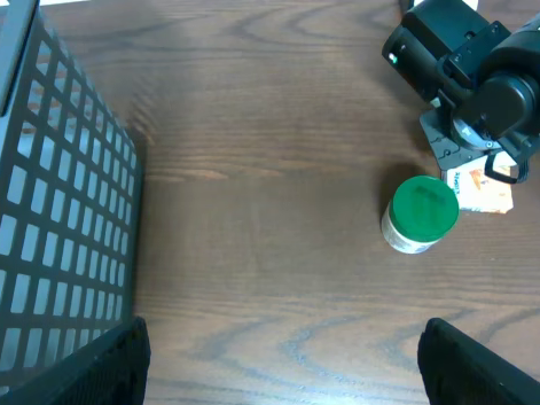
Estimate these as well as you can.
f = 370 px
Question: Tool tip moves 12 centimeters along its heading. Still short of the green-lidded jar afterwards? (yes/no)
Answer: yes

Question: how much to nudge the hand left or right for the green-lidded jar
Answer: 14.0 centimeters to the right

